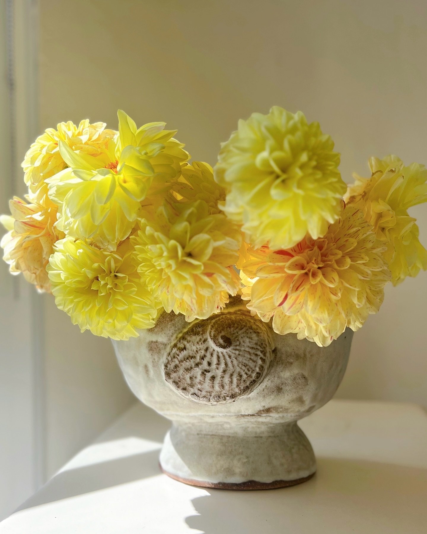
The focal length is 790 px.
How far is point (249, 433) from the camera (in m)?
0.67
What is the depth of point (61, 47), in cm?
91.9
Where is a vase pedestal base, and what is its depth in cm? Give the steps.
Pixel: (238, 454)
Endpoints: (161, 451), (314, 457)
Apparent size = √((314 − 161)² + (457 − 451)²) = 153 px
Actual size ≈ 13.1 cm
Depth = focal length × actual size ÷ apparent size = 790 × 13.1 ÷ 153 = 67.6 cm
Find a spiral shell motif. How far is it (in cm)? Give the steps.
Pixel: (219, 358)
Endpoints: (168, 381), (268, 335)
Apparent size = √((268 − 168)² + (381 − 335)²) = 110 px
Actual size ≈ 8.6 cm
Depth = focal length × actual size ÷ apparent size = 790 × 8.6 ÷ 110 = 61.8 cm
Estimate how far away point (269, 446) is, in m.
0.68
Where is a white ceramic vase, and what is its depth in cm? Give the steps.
Pixel: (232, 396)
Endpoints: (117, 356), (306, 415)
Apparent size = √((306 − 117)² + (415 − 356)²) = 198 px
Actual size ≈ 16.2 cm
Depth = focal length × actual size ÷ apparent size = 790 × 16.2 ÷ 198 = 64.6 cm
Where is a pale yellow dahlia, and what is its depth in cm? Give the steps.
Pixel: (320, 281)
Endpoints: (251, 309), (382, 256)
Apparent size = √((382 − 251)² + (309 − 256)²) = 141 px
Actual size ≈ 10.1 cm
Depth = focal length × actual size ÷ apparent size = 790 × 10.1 ÷ 141 = 56.6 cm
